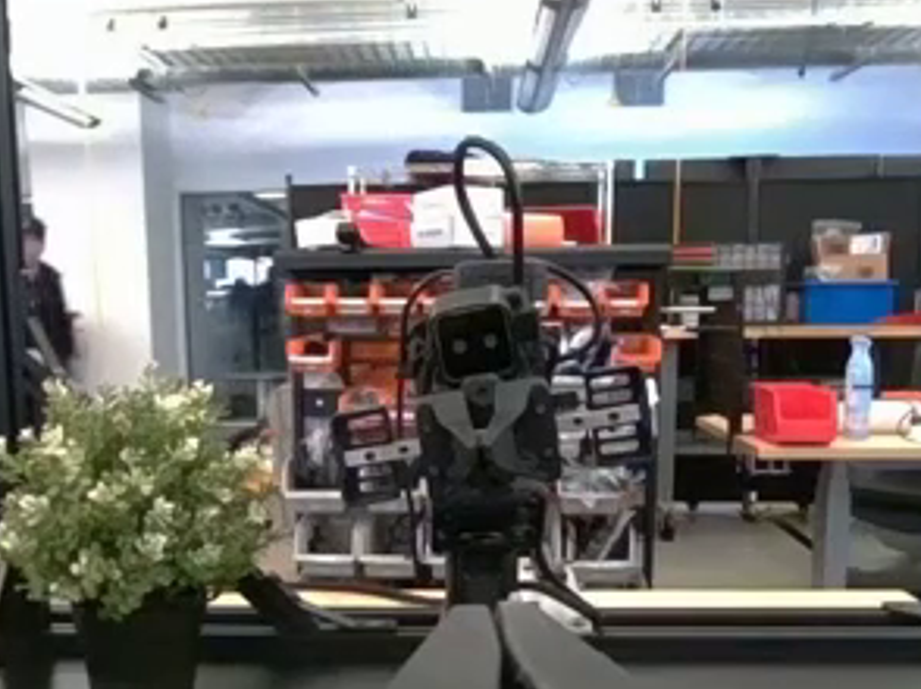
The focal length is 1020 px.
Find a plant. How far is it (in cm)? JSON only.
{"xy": [130, 524], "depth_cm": 56.9}
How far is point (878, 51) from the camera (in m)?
4.409
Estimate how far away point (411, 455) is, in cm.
58.9
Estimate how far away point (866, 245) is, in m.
3.497
